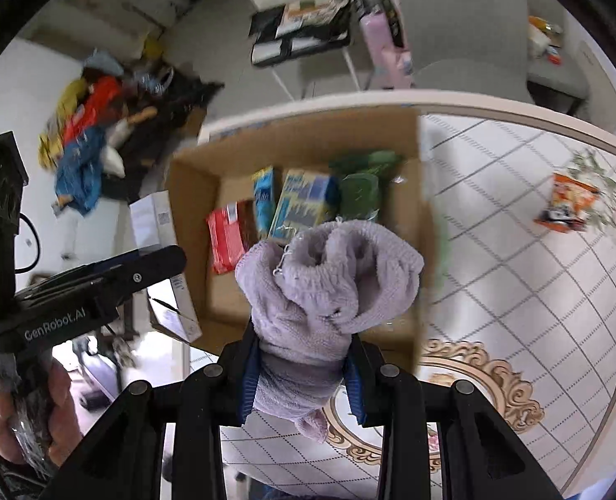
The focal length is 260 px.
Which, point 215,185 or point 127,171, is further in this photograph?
point 127,171

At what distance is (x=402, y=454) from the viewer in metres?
0.04

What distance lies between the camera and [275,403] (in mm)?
101

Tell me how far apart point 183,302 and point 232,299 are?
0.720ft

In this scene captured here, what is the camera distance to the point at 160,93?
1.40 metres

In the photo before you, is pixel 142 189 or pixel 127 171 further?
pixel 142 189

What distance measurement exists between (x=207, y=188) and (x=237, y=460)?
515mm

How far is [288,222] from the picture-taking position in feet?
1.00

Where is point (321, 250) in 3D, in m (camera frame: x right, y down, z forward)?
(0.005, 0.000, 0.098)

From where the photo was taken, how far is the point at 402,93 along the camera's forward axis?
0.31 m

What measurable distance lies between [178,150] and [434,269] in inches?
76.92

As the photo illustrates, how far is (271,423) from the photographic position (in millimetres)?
339

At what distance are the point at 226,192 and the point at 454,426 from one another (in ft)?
1.39

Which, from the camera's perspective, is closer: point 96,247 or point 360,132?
point 360,132

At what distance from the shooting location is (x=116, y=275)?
104 millimetres

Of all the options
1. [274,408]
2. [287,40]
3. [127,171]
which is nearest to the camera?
[274,408]

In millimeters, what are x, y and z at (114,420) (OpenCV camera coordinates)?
(-54, 48, 44)

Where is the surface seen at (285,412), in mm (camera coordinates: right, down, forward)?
(-10, 78, 103)

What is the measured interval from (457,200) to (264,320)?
28.5cm

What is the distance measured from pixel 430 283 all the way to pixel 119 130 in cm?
167.8

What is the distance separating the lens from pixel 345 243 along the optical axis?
0.09m

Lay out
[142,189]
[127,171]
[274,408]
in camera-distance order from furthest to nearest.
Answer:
[142,189] > [127,171] > [274,408]

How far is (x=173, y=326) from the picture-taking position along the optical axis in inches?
6.69
